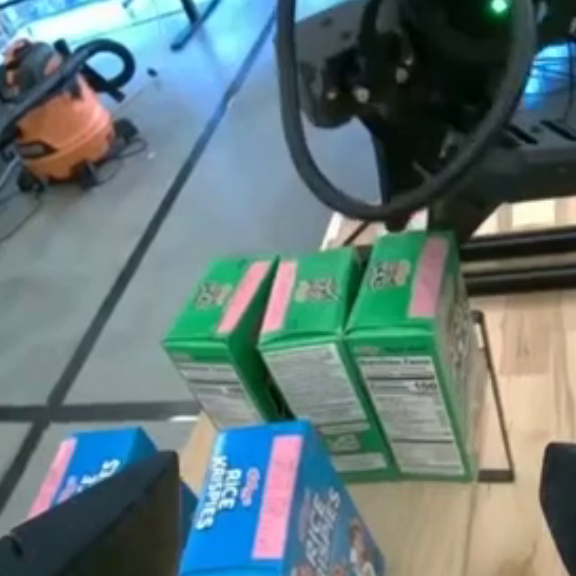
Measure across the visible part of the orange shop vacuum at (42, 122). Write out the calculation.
Physical span ~ 65.0 cm
Opposite edges: (42, 43), (42, 186)
Span in the image = 186 - 43 = 143 px
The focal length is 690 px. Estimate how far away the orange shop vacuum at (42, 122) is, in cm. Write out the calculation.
Distance = focal length * physical span / span in the image = 690 * 65.0 / 143 = 313.6 cm
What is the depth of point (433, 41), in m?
0.289
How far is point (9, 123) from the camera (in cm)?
297.0
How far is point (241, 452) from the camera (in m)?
0.285
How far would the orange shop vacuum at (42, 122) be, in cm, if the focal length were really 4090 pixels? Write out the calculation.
Distance = focal length * physical span / span in the image = 4090 * 65.0 / 143 = 1859.1 cm
